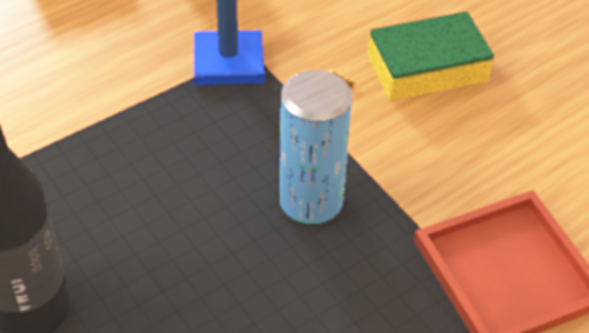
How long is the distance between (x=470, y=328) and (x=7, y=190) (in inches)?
14.15

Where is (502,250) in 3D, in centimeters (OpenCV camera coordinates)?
(16.9, 6.8, 84.4)

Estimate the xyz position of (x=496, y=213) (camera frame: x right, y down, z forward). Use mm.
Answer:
(167, 38, 860)

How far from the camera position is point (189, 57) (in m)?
0.986

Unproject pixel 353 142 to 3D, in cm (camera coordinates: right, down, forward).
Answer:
(5.2, -2.2, 92.1)

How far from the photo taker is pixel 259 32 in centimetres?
98.6

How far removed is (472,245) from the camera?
846 mm

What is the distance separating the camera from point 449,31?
966 millimetres

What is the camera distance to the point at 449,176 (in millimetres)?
899

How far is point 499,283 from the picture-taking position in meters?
0.823

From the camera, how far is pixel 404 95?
0.952 m

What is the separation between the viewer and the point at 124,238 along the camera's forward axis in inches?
33.35

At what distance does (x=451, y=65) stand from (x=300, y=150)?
0.219 meters

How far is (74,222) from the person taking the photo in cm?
85.6
